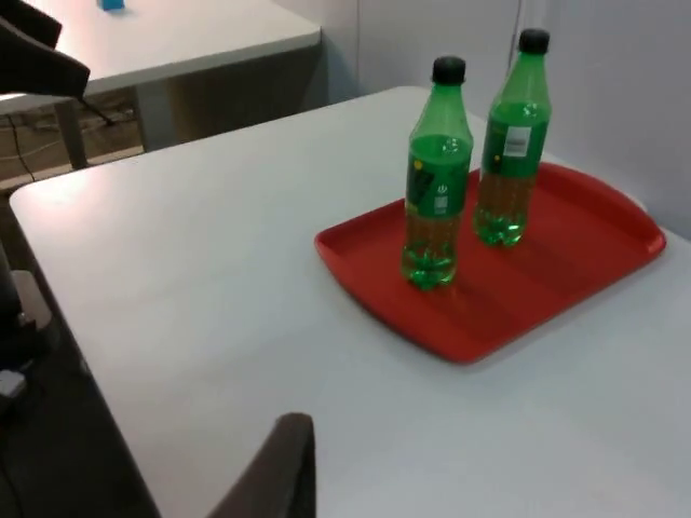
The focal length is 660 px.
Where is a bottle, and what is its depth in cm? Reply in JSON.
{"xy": [439, 139], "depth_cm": 61.7}
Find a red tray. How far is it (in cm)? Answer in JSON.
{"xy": [588, 236], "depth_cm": 79.6}
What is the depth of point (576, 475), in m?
0.538
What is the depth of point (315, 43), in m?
1.383
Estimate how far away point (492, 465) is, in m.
0.545
